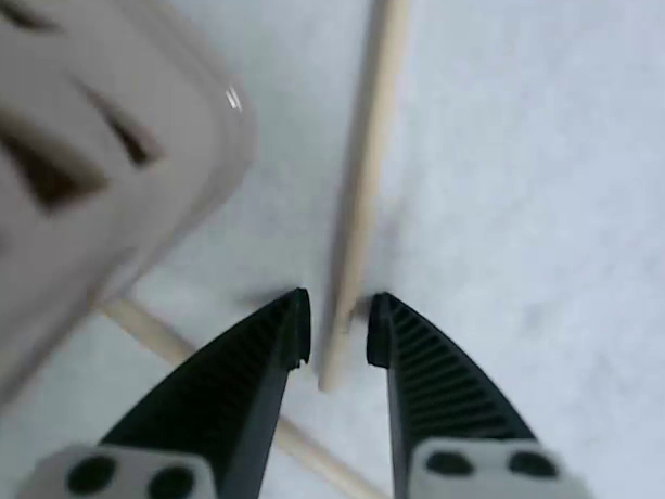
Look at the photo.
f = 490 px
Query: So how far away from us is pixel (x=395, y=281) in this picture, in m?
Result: 0.147 m
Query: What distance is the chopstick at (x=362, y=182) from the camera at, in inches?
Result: 5.4 in
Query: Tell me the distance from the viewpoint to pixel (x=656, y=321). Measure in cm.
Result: 14.9 cm
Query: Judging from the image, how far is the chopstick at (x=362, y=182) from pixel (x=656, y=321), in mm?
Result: 101 mm
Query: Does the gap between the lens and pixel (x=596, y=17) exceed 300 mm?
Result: Nope
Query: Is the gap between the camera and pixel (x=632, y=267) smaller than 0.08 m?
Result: Nope
